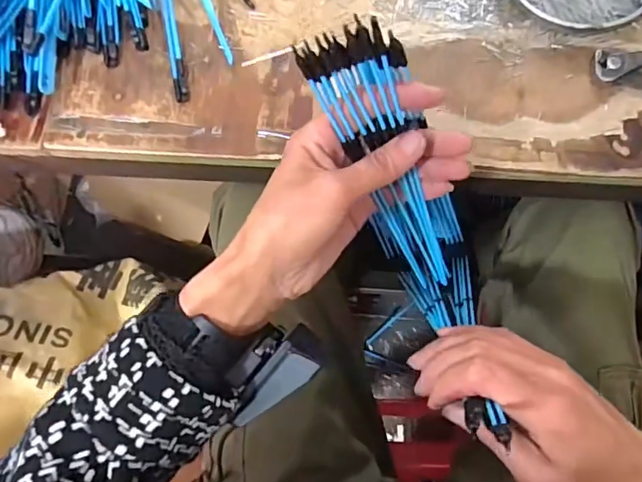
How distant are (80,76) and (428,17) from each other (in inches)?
11.39

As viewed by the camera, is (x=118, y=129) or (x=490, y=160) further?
(x=118, y=129)

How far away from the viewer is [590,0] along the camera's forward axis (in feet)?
1.267

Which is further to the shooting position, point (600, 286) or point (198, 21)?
point (198, 21)

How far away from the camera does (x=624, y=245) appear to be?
1.334 feet

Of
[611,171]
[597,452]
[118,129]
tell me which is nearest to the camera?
[597,452]

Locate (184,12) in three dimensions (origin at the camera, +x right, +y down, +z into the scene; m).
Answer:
(-0.113, -0.193, 0.443)

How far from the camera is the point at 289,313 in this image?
0.434 meters

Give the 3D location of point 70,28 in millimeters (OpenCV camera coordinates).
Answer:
(-194, -167, 422)

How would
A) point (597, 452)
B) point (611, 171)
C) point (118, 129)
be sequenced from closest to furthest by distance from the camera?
point (597, 452), point (611, 171), point (118, 129)

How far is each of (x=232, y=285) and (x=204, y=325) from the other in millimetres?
27

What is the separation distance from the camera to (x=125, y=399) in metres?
0.276

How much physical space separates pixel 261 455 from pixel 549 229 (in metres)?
0.314

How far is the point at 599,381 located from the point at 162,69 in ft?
1.440

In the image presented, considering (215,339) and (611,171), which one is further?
(611,171)

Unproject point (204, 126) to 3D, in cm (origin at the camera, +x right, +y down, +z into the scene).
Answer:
(-8.8, -9.0, 40.6)

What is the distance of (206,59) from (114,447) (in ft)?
0.968

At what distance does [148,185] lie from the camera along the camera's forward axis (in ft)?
3.026

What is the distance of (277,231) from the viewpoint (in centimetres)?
27.0

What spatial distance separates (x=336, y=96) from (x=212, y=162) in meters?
0.166

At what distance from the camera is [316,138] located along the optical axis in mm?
288

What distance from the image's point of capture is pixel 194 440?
0.976 ft

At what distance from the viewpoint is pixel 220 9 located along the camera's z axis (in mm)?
437
